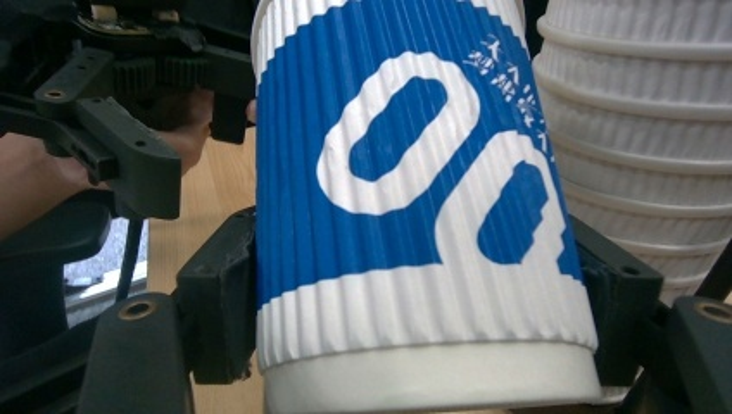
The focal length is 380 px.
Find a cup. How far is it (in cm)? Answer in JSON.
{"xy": [415, 214], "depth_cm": 5.8}
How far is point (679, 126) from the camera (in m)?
0.102
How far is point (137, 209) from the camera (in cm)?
11.0
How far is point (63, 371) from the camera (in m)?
0.273
